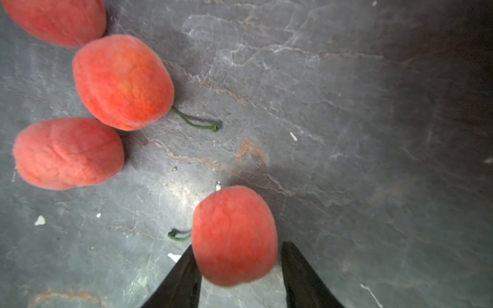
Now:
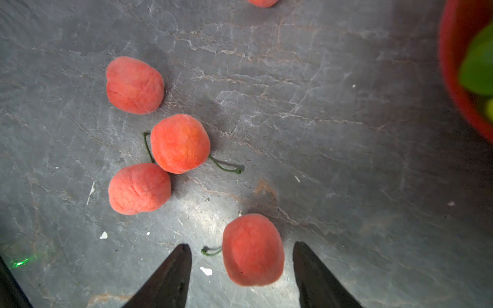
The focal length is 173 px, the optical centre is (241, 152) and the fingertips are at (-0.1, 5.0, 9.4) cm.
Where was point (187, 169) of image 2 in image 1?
[137, 121]
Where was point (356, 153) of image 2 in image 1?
[372, 99]
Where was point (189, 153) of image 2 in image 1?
[134, 92]
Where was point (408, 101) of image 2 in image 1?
[447, 23]
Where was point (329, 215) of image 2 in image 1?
[333, 182]
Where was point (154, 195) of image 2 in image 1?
[90, 160]
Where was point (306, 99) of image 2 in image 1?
[308, 24]
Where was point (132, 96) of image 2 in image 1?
[43, 7]
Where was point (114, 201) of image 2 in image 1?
[22, 168]
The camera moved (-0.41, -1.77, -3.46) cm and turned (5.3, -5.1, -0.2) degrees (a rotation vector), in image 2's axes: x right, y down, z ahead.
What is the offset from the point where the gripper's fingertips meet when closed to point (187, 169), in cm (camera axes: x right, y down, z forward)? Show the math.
Same point in image 1: (137, 121)
Lens distortion: small, but non-square pixels can throw off triangulation
Estimated depth: about 12.4 cm
Right of the camera = (x - centre x) * depth / focal length = (187 - 241) * 12.4 / 173 = -3.9 cm
Down from the camera = (y - centre y) * depth / focal length = (169 - 152) * 12.4 / 173 = 1.2 cm
From the fingertips = (right, down, depth) - fingertips = (-3.9, 1.2, 12.4) - (-0.1, 5.0, 9.4) = (-3.8, -3.8, 3.0) cm
Between the fingers? no
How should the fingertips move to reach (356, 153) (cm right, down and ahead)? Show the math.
Same point in image 1: (372, 99)
Lens distortion: small
Corrected for the turn = (372, 99) rotated by (-5.3, 5.1, 0.2) degrees = (394, 113)
Parallax in y = 113 - 153 = -40 px
Pixels from centre = 113 - 152 = -39 px
Depth = (focal length * move down - pixels from centre * move ahead) / parallax = (173 * (-1.77) - (-39) * (-3.46)) / (-40) = (-306.21 - 134.94) / (-40) = -441.15 / (-40) = 11.0 cm
Right of the camera = (x - centre x) * depth / focal length = (356 - 241) * 11.0 / 173 = 7.3 cm
Down from the camera = (y - centre y) * depth / focal length = (153 - 152) * 11.0 / 173 = 0.1 cm
From the fingertips = (right, down, depth) - fingertips = (7.3, 0.1, 11.0) - (-0.1, 5.0, 9.4) = (7.4, -4.9, 1.6) cm
Between the fingers? no
